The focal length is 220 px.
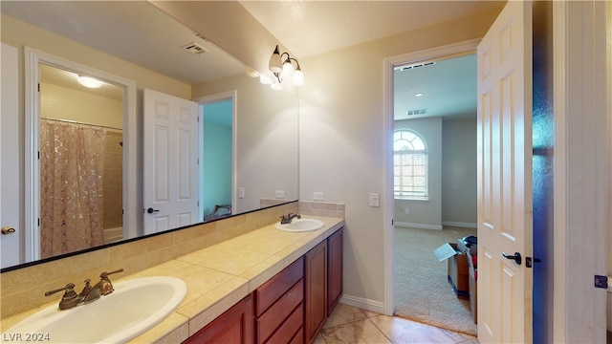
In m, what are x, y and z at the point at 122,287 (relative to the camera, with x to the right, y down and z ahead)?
(-0.74, 0.46, 0.89)

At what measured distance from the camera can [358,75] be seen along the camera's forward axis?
2.16 m

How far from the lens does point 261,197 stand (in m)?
2.05

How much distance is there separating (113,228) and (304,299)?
1.16 meters

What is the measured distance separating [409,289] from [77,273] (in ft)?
9.17

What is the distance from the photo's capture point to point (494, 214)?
1.43m

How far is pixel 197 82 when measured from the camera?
1446 millimetres

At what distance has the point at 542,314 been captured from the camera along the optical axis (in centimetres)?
118

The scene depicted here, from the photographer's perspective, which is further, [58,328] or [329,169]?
[329,169]

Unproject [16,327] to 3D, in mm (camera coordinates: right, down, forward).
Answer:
(-850, 457, 649)

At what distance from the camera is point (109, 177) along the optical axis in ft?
3.30

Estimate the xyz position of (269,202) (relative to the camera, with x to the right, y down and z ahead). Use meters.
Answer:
(-0.35, 0.29, 2.12)

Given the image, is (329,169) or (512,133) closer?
(512,133)

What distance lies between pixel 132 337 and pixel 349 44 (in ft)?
8.17

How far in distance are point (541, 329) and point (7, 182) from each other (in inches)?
96.9

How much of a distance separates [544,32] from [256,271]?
6.45ft

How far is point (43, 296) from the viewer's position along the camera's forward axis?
2.57 feet

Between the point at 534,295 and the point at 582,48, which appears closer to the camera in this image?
the point at 582,48

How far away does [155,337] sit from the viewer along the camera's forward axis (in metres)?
0.63

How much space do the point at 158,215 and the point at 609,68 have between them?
2376 millimetres

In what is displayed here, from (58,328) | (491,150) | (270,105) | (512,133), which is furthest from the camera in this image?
(270,105)

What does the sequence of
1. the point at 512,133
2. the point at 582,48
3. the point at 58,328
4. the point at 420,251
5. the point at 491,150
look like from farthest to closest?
the point at 420,251, the point at 491,150, the point at 512,133, the point at 582,48, the point at 58,328

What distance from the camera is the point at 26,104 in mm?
773
